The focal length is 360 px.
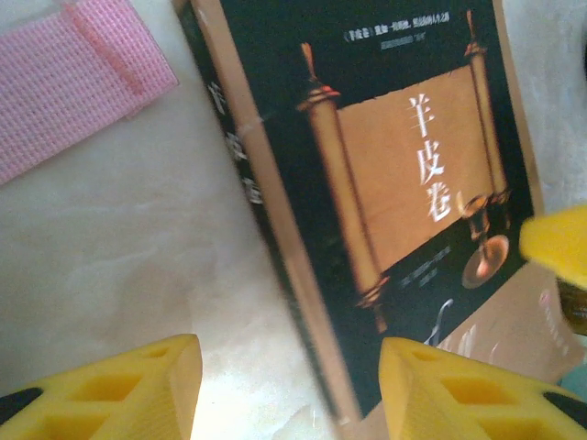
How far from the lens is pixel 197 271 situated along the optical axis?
10.3 cm

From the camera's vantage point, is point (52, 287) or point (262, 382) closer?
point (52, 287)

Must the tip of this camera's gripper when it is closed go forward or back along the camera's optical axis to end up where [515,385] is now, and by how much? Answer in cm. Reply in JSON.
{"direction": "back", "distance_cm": 2.7}

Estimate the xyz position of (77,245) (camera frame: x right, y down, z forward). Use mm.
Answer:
(-50, 5, 85)

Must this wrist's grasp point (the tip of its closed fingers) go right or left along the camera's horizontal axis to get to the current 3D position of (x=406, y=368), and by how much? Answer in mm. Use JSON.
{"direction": "right", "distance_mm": 24}

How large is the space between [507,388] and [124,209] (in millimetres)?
92

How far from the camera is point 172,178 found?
0.321 ft

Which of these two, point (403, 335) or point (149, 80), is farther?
point (403, 335)

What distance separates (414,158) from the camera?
0.434 feet

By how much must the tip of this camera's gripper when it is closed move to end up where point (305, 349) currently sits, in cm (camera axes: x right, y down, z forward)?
(0.6, 0.9, 3.1)

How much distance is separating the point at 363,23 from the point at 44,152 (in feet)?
0.33

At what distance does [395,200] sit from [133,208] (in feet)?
0.28

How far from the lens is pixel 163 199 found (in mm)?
97

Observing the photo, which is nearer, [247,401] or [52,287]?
[52,287]

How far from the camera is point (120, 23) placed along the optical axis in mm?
88

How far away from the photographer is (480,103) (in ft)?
0.51

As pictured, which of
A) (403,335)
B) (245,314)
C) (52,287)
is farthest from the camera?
(403,335)

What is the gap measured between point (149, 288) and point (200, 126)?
47 millimetres

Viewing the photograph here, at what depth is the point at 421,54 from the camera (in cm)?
13.3

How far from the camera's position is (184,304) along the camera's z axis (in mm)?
101

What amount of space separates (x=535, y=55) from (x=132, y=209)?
0.26 metres

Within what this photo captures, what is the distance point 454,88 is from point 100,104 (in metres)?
0.13

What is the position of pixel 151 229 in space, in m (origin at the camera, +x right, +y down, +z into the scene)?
(-0.036, 0.002, 0.095)

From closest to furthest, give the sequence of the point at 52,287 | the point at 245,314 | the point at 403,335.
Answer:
the point at 52,287
the point at 245,314
the point at 403,335

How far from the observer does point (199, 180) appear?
0.10 meters

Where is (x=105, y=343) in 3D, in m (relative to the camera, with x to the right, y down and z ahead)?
(-0.045, 0.030, 0.089)

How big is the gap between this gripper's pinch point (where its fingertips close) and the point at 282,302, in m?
0.03
